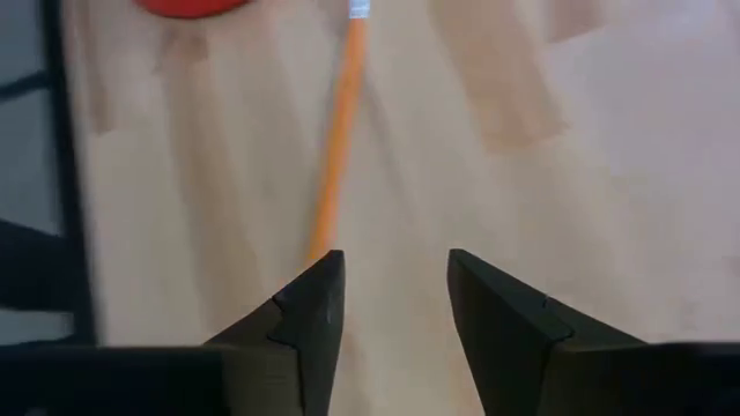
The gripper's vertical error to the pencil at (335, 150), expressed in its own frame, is 1.3cm up.
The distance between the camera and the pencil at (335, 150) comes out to 20.3cm.
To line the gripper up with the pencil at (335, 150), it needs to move 2.9cm to the left.
